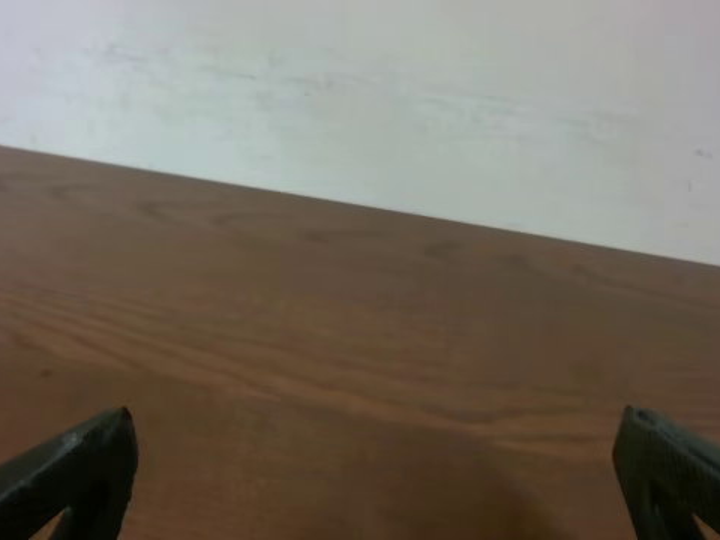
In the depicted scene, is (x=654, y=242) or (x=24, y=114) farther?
(x=24, y=114)

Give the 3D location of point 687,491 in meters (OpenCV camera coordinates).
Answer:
(0.051, 0.034, 0.074)

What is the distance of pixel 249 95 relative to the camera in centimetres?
56.2

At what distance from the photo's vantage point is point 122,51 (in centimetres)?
57.2

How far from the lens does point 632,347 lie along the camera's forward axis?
1.366 feet

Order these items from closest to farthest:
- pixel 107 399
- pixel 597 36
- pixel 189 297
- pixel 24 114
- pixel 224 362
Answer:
1. pixel 107 399
2. pixel 224 362
3. pixel 189 297
4. pixel 597 36
5. pixel 24 114

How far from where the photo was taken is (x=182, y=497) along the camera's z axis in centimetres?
26.0

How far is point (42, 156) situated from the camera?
64.4cm

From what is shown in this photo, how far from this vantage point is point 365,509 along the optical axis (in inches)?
10.41

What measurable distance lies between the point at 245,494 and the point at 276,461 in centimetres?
2.6

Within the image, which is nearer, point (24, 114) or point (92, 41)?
point (92, 41)

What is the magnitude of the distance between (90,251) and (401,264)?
0.969 ft

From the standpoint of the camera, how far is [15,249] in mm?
447

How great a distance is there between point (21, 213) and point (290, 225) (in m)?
0.274

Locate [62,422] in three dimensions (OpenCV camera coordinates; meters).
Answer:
(-0.177, 0.091, 0.293)

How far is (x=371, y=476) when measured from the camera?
283 mm

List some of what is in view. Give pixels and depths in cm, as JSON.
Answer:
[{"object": "white wall", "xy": [422, 90], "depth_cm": 51.8}]

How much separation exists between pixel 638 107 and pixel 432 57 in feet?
0.711
